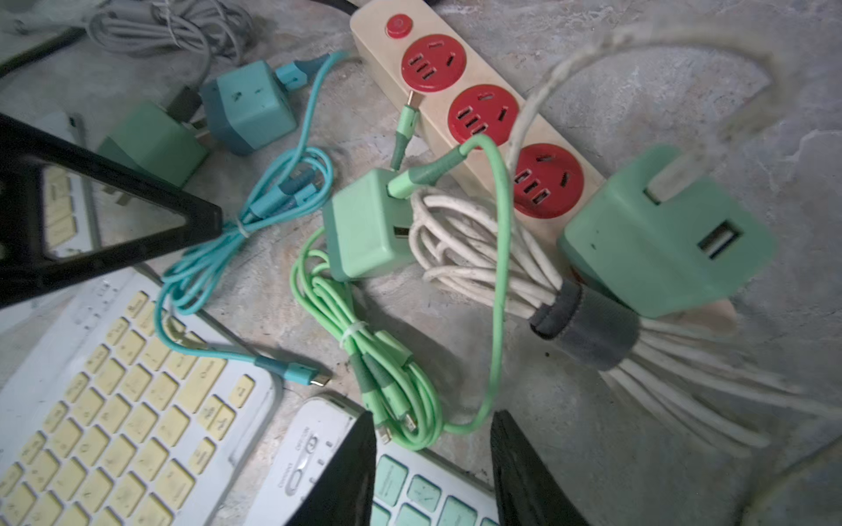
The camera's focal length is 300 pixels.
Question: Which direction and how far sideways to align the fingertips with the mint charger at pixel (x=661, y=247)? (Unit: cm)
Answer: right by 6.2 centimeters

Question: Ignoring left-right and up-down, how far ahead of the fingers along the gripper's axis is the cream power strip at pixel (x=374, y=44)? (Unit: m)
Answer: around 0.149 meters

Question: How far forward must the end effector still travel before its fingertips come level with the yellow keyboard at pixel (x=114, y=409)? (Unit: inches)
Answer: around 1.8 inches

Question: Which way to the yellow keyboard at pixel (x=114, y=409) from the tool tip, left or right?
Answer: left

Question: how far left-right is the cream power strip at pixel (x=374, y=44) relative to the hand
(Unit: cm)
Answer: left by 3.4 centimeters

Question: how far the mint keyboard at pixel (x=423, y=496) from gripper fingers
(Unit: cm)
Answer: around 6.3 centimeters

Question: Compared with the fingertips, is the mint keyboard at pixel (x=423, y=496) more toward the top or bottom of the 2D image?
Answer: bottom

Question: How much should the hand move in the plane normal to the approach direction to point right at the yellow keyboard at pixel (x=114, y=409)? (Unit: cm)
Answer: left by 17.1 centimeters; down by 5.1 centimeters

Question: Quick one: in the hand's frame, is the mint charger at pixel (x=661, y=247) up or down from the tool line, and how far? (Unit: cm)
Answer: up by 5.5 centimeters

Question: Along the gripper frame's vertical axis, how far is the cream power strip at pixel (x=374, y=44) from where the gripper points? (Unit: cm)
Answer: up by 11.6 centimeters

